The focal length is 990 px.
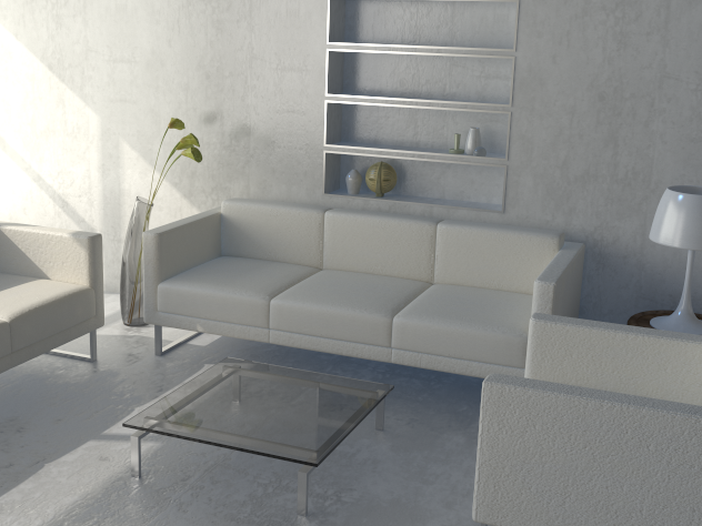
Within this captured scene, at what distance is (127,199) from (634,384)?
318 cm

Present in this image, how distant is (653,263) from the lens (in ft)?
14.8

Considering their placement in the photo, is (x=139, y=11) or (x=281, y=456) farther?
(x=139, y=11)

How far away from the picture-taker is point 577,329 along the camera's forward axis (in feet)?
10.9

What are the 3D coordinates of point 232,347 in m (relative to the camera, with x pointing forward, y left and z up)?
(4.76, 0.57, -0.41)

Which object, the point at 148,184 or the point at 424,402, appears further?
the point at 148,184

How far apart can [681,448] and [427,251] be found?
2.16 meters

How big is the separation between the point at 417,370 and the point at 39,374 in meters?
1.70

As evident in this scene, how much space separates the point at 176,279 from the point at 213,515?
1.60 meters

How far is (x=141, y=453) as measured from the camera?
11.8 feet

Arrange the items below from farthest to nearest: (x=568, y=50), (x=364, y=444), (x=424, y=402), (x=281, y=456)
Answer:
(x=568, y=50) → (x=424, y=402) → (x=364, y=444) → (x=281, y=456)

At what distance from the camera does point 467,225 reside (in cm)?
456

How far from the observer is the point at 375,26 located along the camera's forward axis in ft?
16.3

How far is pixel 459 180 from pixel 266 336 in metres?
1.33

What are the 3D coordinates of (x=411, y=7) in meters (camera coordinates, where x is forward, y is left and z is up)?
(4.88, -0.30, 1.27)

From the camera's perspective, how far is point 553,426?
107 inches

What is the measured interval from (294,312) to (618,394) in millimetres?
1849

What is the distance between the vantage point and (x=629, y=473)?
2674mm

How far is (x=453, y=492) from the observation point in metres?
3.39

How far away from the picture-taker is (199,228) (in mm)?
4803

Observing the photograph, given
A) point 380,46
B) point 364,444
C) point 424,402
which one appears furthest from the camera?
point 380,46

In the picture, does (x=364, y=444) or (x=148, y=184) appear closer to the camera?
(x=364, y=444)

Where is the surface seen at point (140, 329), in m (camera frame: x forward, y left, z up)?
(4.99, 1.07, -0.34)
